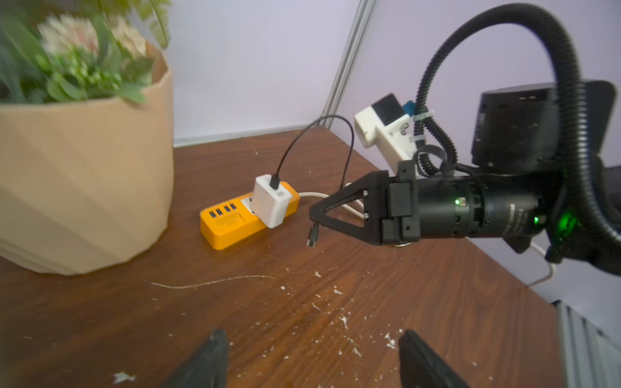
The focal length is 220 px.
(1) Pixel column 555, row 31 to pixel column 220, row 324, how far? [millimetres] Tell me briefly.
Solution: The distance separating pixel column 555, row 31 and pixel column 220, row 324 is roughly 350 millimetres.
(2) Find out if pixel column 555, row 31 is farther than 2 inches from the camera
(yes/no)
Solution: yes
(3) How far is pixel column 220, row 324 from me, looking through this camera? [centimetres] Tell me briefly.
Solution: Seen from the camera, pixel column 220, row 324 lies at a depth of 24.2 centimetres.
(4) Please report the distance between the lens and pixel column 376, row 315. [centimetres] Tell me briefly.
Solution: The estimated depth of pixel column 376, row 315 from the camera is 31.1 centimetres.
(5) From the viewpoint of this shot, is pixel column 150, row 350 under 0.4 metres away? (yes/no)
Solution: yes
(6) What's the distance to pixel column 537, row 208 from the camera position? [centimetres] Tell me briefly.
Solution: The camera sees pixel column 537, row 208 at a depth of 17.1 centimetres.
